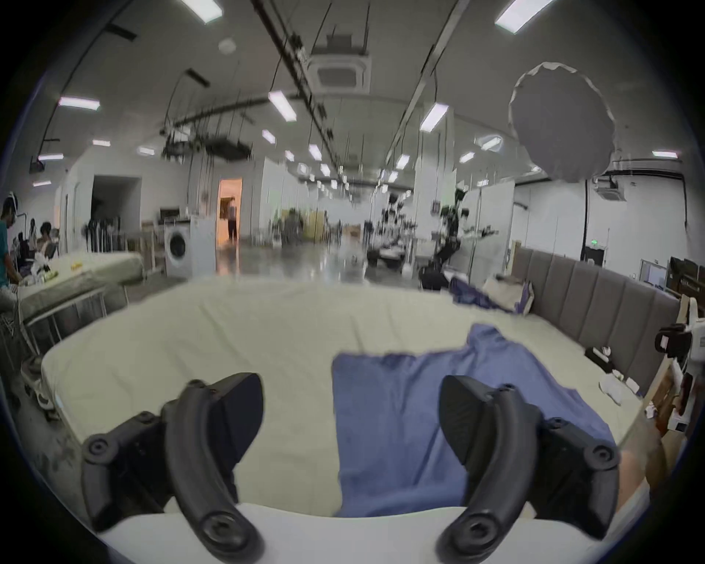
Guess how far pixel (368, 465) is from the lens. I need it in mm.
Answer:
229
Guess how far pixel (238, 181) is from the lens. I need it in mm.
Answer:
5912
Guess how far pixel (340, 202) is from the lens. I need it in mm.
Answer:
7211
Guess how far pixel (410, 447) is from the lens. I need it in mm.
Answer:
262
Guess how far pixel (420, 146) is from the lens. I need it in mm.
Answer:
5471
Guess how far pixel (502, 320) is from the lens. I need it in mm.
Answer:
804
